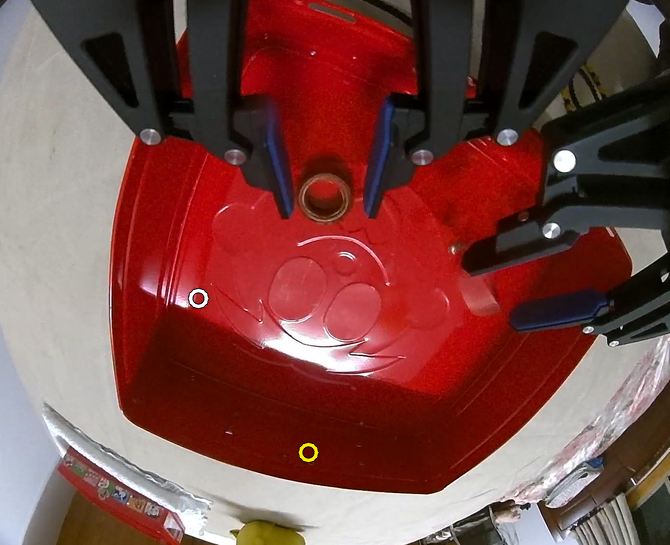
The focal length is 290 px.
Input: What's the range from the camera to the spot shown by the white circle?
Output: 16.9 cm.
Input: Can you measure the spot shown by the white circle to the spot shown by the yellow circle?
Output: 13.0 cm.
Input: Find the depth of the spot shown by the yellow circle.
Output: 17.1 cm.
